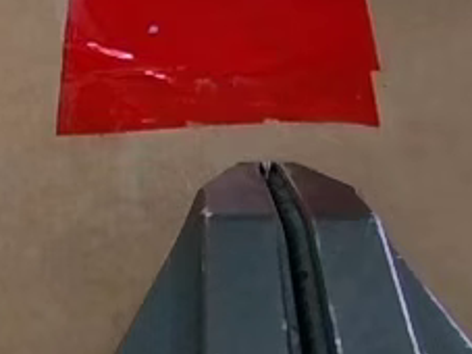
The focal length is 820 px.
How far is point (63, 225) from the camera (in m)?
0.104
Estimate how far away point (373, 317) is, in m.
0.065
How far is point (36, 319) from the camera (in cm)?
9.6
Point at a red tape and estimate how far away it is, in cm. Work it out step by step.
Location: (219, 32)
Endpoints: (64, 32), (370, 23)
Size in pixels = √((370 − 64)² + (32 − 23)²) = 306 px
Actual size ≈ 4.6 cm
Distance = focal length × actual size / size in pixels = 820 × 4.6 / 306 = 12.3 cm
